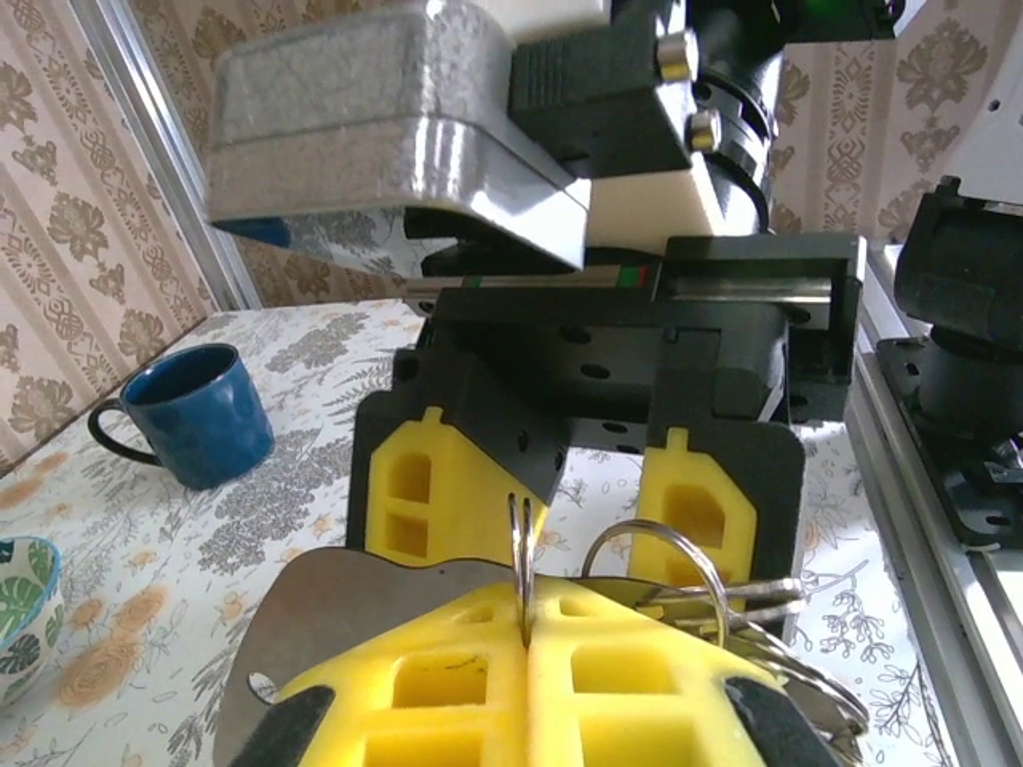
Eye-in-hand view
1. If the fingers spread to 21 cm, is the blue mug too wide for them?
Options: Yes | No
No
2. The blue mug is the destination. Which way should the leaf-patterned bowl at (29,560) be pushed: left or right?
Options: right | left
right
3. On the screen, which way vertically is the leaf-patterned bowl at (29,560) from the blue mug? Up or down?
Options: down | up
down
